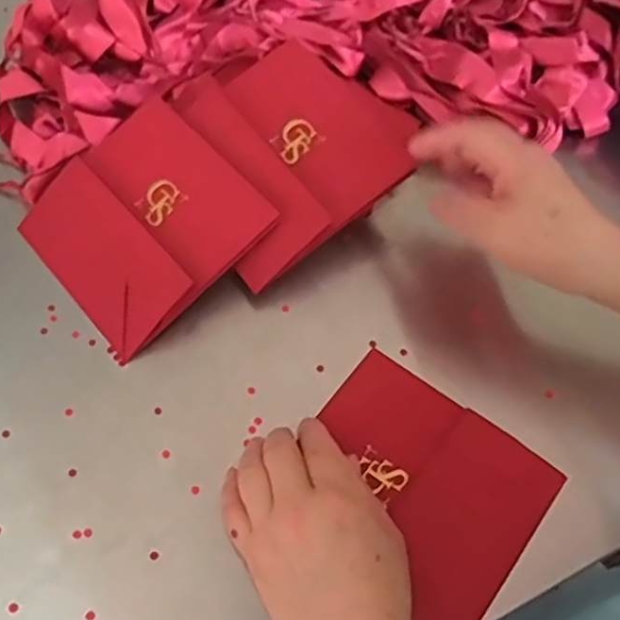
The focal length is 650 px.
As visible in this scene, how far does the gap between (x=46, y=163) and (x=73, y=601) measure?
0.312 m

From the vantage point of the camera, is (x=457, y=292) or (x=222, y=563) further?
(x=457, y=292)

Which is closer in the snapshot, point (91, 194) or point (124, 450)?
point (124, 450)

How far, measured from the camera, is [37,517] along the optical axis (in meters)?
0.364

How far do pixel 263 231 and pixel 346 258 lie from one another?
79 millimetres

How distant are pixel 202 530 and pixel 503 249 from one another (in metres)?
0.237

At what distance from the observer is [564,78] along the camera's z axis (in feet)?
1.703

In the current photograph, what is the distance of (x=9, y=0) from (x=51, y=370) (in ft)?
1.234

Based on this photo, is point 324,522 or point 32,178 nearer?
point 324,522

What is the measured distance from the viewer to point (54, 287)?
44.3 cm

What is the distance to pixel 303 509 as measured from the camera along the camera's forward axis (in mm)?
319

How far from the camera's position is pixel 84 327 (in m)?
0.429

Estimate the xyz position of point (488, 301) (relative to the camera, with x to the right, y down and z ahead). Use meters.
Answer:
(0.138, -0.006, 0.517)

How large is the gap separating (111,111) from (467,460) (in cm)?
35.4

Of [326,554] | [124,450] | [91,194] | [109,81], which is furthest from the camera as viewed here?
[109,81]

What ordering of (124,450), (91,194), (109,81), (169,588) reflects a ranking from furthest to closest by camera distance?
(109,81), (91,194), (124,450), (169,588)

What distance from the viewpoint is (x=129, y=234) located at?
434mm

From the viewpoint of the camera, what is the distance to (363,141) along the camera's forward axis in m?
0.469

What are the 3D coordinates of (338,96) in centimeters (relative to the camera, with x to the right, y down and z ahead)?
(2.0, -15.3, 48.1)

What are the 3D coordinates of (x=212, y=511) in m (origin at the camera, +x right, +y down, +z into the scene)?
(-0.057, 0.119, 0.370)

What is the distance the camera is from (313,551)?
1.027 feet

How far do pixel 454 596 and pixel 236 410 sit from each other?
0.167 meters

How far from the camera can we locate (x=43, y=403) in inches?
15.74
